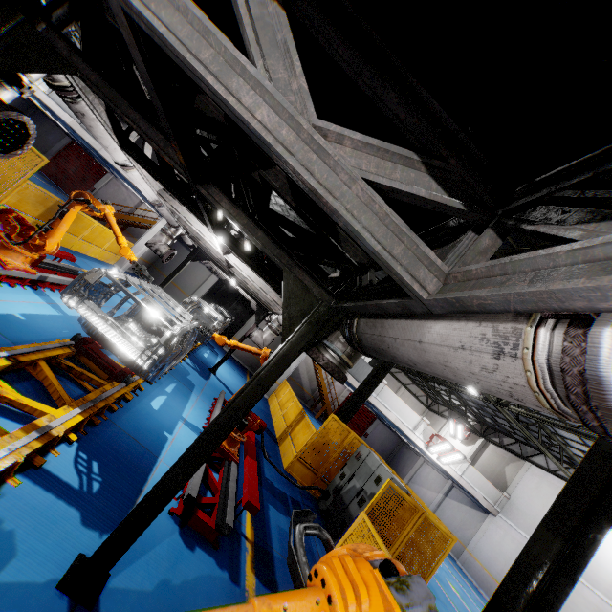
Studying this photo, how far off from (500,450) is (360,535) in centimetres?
2310

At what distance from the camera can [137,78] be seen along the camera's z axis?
14.0 ft

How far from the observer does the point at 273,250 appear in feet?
11.1

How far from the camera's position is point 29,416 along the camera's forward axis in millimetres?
3859

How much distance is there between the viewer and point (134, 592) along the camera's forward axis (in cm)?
304

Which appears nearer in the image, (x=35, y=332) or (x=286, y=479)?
(x=35, y=332)

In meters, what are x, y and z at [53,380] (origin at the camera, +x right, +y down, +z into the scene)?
(-3.71, 1.09, 4.49)

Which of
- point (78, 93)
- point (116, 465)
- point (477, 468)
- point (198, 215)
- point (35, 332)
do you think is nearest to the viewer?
point (78, 93)

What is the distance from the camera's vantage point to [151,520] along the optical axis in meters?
2.82

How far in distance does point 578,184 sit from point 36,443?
4937 mm

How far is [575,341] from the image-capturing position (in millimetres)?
902

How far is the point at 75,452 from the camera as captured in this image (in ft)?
12.9

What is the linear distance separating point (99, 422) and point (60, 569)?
88.7 inches

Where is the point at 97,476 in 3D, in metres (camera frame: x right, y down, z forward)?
(-2.65, 2.16, 3.88)

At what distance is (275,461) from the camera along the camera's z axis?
9.52 m

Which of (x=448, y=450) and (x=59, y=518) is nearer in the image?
(x=59, y=518)

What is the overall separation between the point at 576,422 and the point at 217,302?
29.0 metres

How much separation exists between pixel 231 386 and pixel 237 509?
7939 mm

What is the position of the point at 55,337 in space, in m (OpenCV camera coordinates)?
(-4.82, 0.60, 5.90)

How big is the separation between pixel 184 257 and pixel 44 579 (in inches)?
767

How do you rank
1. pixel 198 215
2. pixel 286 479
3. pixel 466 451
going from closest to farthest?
pixel 198 215 → pixel 286 479 → pixel 466 451

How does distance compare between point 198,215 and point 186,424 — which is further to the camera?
point 186,424

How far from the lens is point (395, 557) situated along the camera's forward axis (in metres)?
5.89
